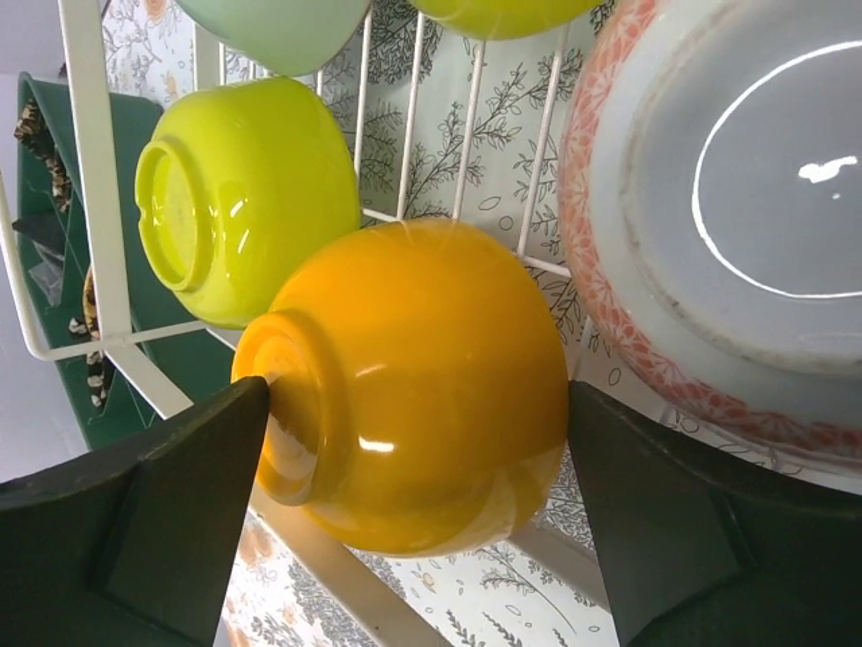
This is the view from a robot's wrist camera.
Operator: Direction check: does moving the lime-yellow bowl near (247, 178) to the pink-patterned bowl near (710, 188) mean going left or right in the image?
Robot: right
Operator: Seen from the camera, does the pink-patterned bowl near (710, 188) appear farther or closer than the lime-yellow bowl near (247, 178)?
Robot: closer
